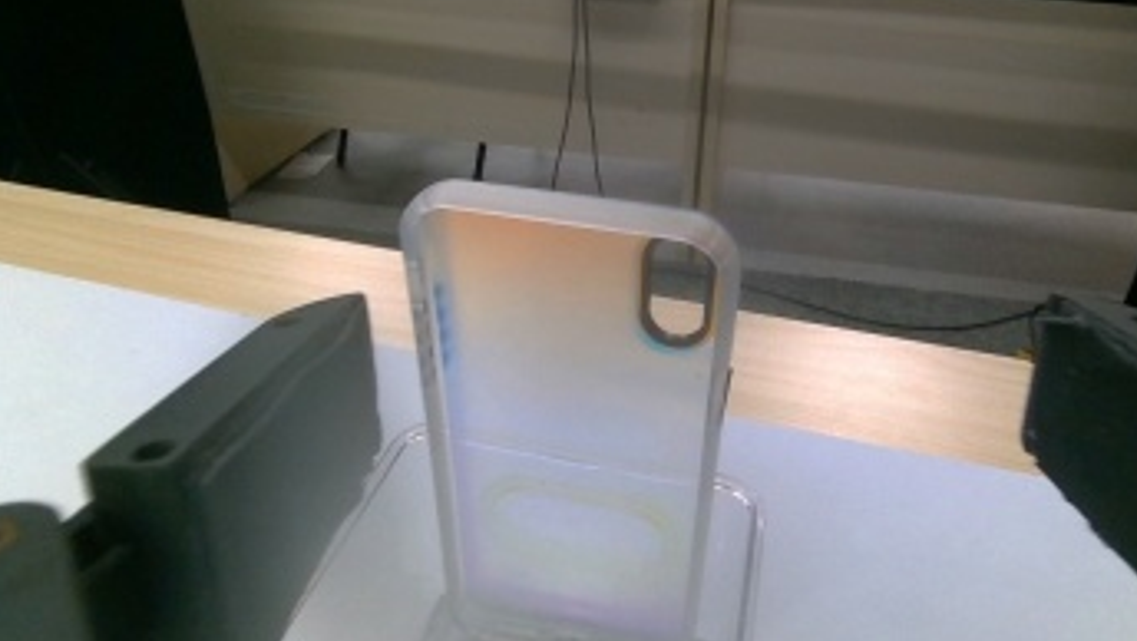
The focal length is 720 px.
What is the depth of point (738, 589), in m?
0.236
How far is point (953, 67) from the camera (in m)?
1.257
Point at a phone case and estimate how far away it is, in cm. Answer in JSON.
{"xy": [573, 384], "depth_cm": 17.4}
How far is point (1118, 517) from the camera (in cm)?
8.0
